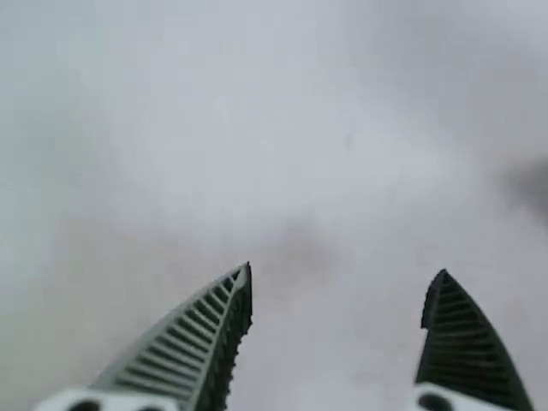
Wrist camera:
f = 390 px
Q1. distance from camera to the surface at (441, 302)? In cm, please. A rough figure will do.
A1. approximately 10cm

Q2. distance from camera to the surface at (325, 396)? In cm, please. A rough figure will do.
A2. approximately 16cm

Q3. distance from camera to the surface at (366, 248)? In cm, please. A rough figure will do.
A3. approximately 18cm

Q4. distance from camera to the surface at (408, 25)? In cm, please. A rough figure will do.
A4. approximately 22cm

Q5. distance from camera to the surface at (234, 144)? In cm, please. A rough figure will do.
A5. approximately 19cm

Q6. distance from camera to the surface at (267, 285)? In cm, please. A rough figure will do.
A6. approximately 17cm

